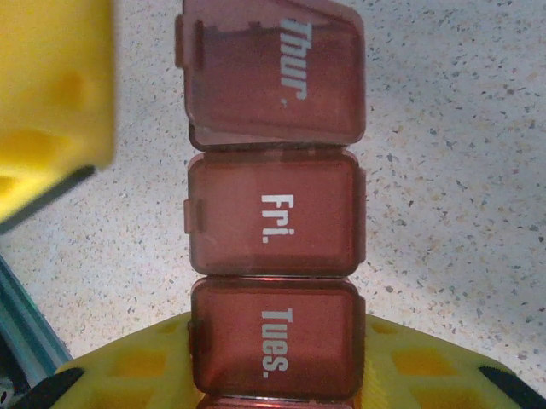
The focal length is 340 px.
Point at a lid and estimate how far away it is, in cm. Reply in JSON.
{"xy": [271, 336], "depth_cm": 7.3}
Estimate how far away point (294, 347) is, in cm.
7.3
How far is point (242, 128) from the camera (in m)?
0.07
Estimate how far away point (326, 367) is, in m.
0.07
